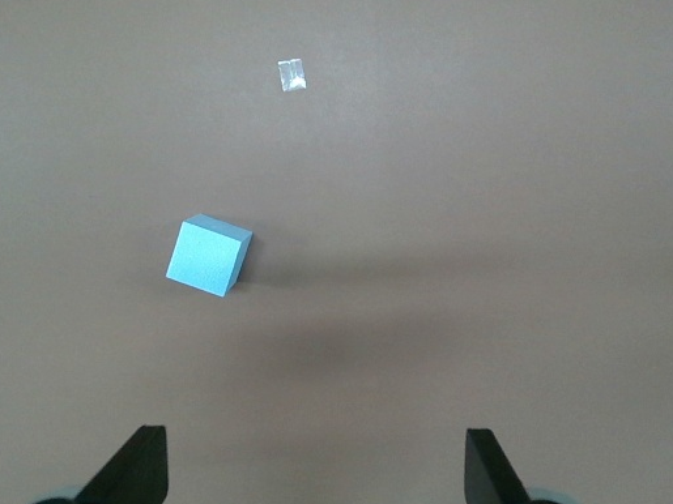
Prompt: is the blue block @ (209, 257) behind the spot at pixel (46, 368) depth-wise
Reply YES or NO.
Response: NO

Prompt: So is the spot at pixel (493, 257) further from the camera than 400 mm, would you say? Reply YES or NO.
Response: YES

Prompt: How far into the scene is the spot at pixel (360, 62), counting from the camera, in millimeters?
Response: The depth is 514 mm.

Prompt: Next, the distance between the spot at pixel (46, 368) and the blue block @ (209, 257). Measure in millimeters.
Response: Around 260 mm, point to point.

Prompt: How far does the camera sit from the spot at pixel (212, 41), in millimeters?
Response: It's 514 mm away.

